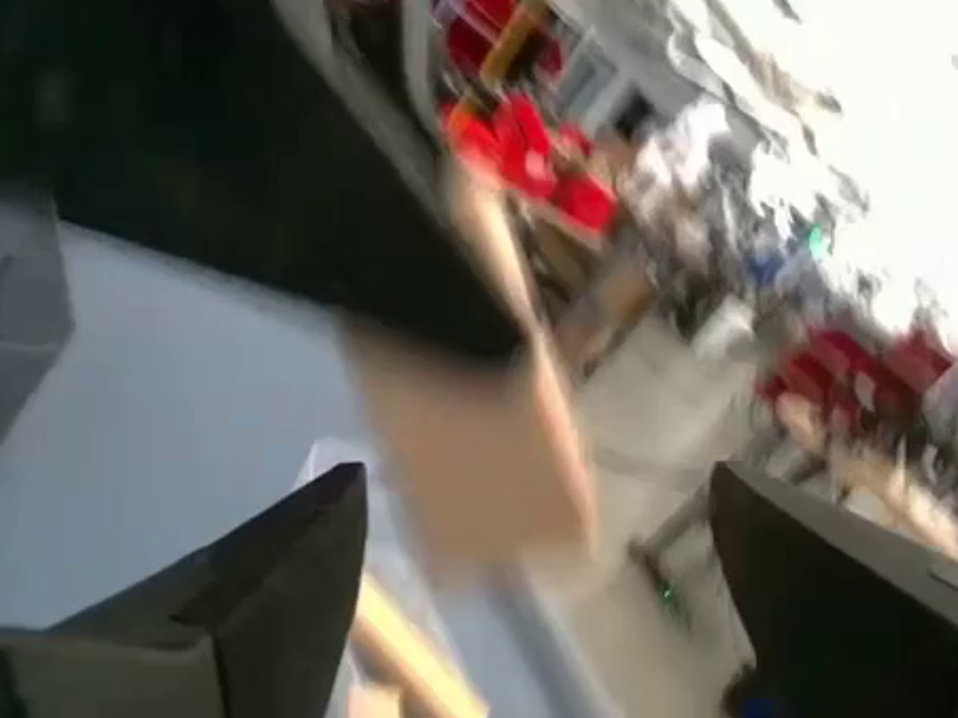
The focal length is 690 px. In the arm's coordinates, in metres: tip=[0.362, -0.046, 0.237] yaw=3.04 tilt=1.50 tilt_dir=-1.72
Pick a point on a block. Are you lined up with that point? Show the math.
Block: pixel (489, 464)
Going straight down, the gripper lands at: (538, 486)
Error right in the image: about -0.009 m
Error up in the image: about -0.001 m
Image right, in the arm's axes = (cos(yaw), sin(yaw)) = (cos(3.04), sin(3.04)) = (-0.995, 0.101)
Image up, in the arm's axes = (-sin(yaw), cos(yaw)) = (-0.101, -0.995)
Move = error right * image right + error up * image up = -0.009 * (-0.995, 0.101) + (-0.001) * (-0.101, -0.995) = (0.009, 0.000) m
New position = tip + move = (0.362, -0.046) + (0.009, 0.000) = (0.371, -0.046) m
Length of the move = sqrt(0.009^2 + 0.000^2) = 0.009 m
Lined up (within 0.02 m)? 0.009 < 0.02, so yes
